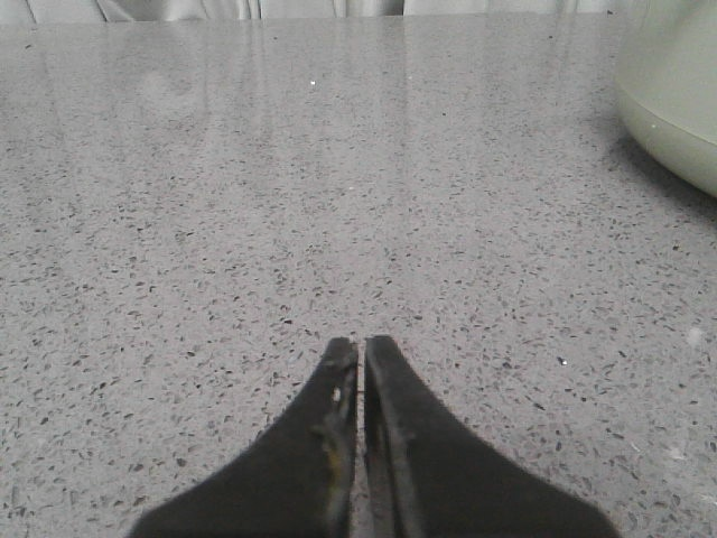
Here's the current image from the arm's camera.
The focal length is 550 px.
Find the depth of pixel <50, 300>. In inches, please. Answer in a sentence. The camera sees pixel <50, 300> at a depth of 8.2in.
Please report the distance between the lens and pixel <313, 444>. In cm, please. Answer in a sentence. From the viewpoint of this photo, pixel <313, 444> is 7.4cm away.
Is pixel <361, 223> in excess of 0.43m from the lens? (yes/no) No
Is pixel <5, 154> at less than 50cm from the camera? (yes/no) Yes
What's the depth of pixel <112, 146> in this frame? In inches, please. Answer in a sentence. Along the camera's viewing axis, pixel <112, 146> is 12.7in out.
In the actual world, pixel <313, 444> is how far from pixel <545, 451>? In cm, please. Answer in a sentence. distance from pixel <313, 444> to pixel <545, 451> is roughly 10.2cm
